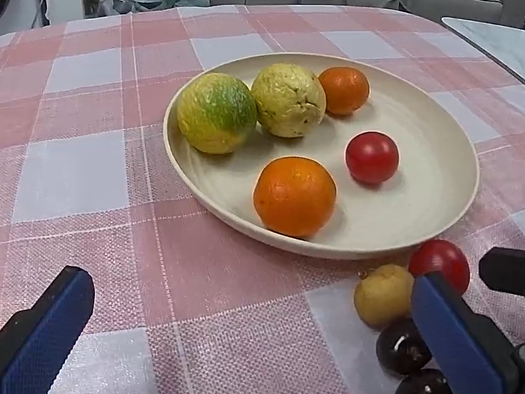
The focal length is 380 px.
Someone behind the camera is looking at the tan fruit at (383, 294). Which way should they turn their head to see the green-yellow citrus, left or right?
left
After mirroring the image horizontally, which of the two has the smaller x coordinate, the green-yellow citrus or the tan fruit at (383, 294)?
the tan fruit
Suppose a robot must pull the cream plate at (423, 206), not push it, so it ends up further off-centre in the image. Which side of the cream plate at (423, 206) should the gripper hold, left or right?
right
Measuring x from the photo's centre, increasing to the left, is the cream plate at (423, 206)'s horizontal error negative or positive?
negative
If you pan a magnifier downward starting at the photo's top edge, which of the tan fruit at (383, 294) or the red tomato at (372, 158) does it pass over first?
the red tomato
After exchanging the positions of the pale yellow fruit at (289, 101) and the tan fruit at (383, 294), would the camera see the tan fruit at (383, 294) as the more distant of the two?
yes
